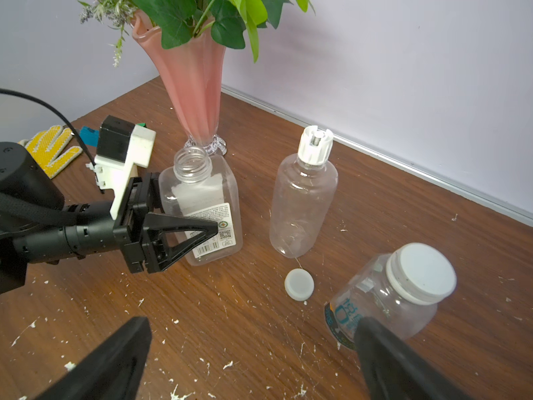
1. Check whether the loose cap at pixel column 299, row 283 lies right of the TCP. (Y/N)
Y
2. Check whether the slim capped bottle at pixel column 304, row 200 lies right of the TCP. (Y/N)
Y
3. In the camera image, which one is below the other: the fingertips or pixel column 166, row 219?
The fingertips appear below pixel column 166, row 219 in the camera image.
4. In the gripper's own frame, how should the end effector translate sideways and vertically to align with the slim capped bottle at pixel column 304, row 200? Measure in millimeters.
It's 70 mm to the right and 28 mm down.
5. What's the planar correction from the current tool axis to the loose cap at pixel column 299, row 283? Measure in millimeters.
To line the gripper up with the loose cap at pixel column 299, row 283 in its own frame, it should move 79 mm to the right and 157 mm down.
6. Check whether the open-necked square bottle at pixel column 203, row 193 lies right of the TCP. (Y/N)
N
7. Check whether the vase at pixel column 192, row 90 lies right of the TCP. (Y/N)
N
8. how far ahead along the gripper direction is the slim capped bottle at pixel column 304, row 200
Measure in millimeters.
Looks like 174 mm.
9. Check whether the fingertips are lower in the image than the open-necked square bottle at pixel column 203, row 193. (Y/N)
Y.
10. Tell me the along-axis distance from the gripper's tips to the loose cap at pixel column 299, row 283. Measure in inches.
Approx. 7.1 in.
